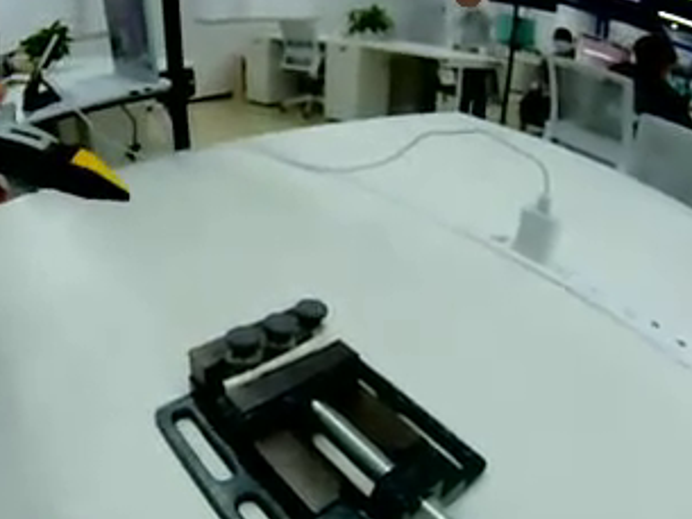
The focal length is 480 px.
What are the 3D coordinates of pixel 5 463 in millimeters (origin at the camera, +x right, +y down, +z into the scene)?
(-196, 117, 210)

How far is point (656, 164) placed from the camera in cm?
91.0

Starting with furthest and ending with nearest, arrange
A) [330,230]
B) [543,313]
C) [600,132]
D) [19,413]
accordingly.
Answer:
[600,132]
[330,230]
[543,313]
[19,413]

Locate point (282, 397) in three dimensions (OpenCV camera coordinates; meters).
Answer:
(-0.031, 0.070, 0.236)

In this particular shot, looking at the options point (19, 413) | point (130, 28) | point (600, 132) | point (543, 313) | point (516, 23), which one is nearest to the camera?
point (19, 413)

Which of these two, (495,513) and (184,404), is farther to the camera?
(184,404)

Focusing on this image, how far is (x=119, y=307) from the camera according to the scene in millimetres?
359

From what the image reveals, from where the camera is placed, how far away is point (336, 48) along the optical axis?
12.730 feet

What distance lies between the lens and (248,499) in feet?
0.72

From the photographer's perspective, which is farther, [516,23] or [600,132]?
[516,23]

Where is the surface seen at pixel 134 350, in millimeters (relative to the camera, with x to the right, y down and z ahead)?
(-150, 64, 316)

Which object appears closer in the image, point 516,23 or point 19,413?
point 19,413

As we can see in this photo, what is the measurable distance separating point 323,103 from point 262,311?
4148mm

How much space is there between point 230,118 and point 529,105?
8.974 ft

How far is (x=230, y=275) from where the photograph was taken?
0.42m

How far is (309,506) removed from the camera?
19.7 cm

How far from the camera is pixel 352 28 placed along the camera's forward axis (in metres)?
4.22

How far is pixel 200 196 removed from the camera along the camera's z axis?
57.3 cm

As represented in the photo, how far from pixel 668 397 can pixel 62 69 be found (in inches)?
116.17

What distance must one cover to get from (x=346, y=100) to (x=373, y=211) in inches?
144.74

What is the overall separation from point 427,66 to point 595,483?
4526 millimetres

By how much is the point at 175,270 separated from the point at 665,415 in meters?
0.43

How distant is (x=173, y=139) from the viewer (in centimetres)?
90.2
